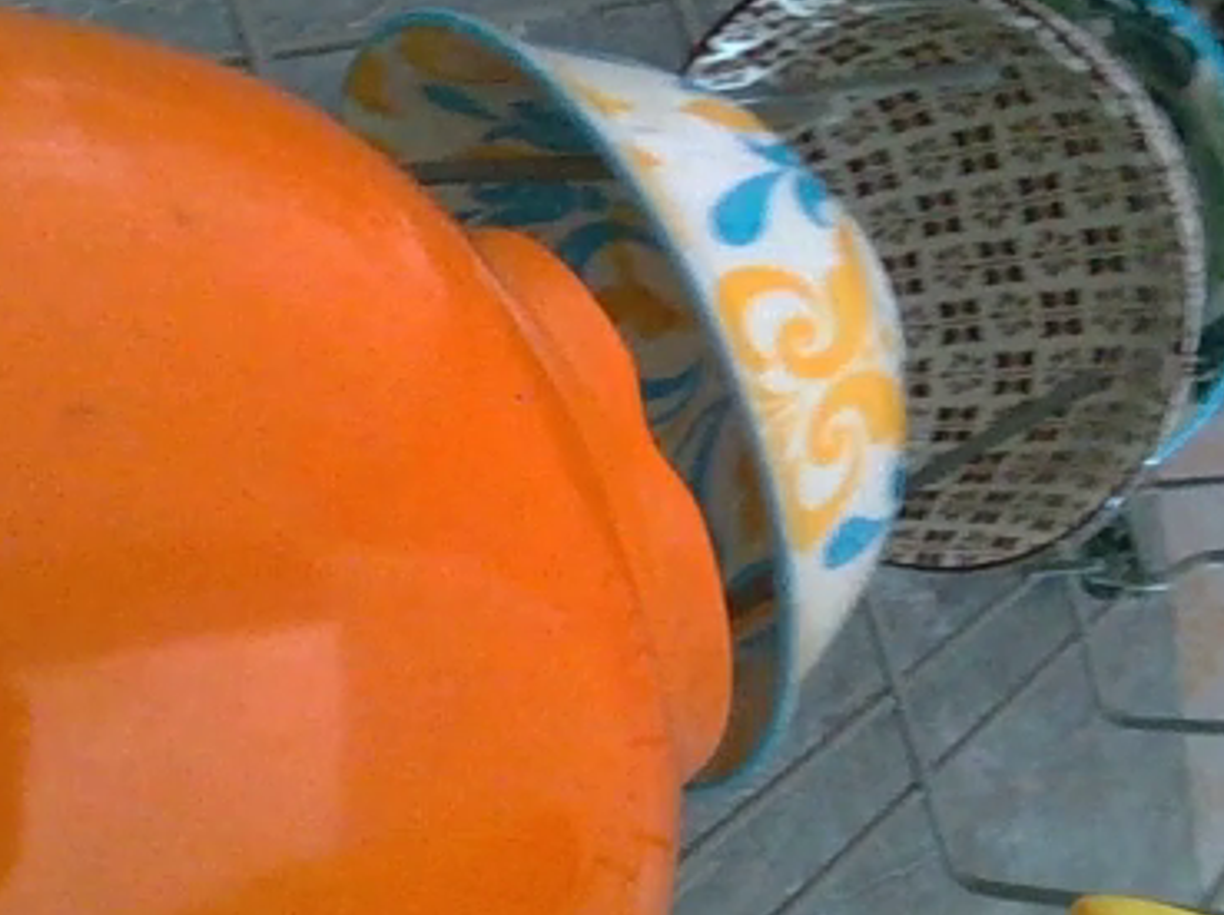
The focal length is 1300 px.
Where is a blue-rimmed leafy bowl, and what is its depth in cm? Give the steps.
Location: (741, 283)
Endpoints: (532, 43), (845, 621)
Span in the image = √((845 − 532)² + (621 − 43)²) = 657 px
Physical span ≈ 8.3 cm
Depth = focal length × physical span / span in the image = 1300 × 8.3 / 657 = 16.4 cm
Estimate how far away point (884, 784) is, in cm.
36.4
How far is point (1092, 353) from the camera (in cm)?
26.2
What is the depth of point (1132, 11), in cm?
25.0
